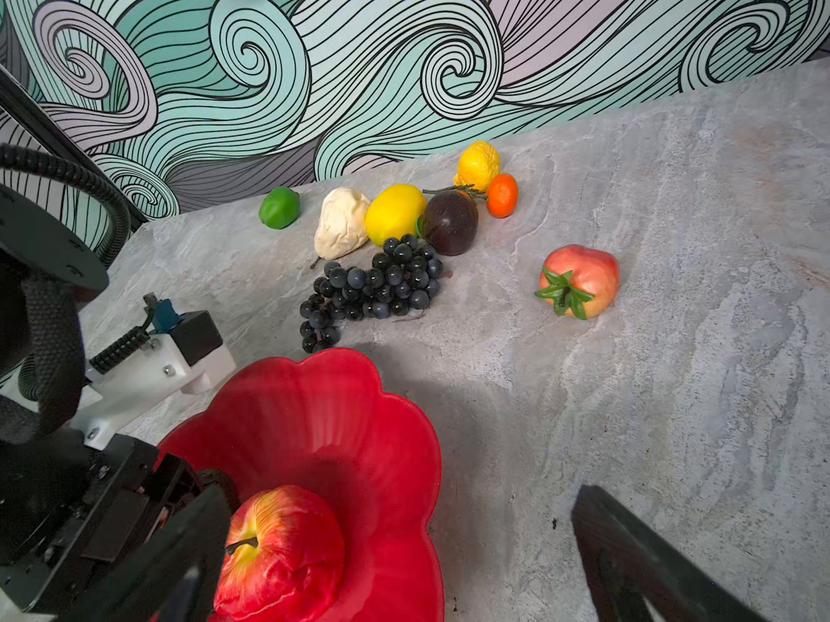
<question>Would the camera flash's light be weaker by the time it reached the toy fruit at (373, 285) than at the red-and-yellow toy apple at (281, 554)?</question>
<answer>yes</answer>
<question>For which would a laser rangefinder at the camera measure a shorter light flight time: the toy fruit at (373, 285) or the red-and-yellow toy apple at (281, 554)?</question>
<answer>the red-and-yellow toy apple</answer>
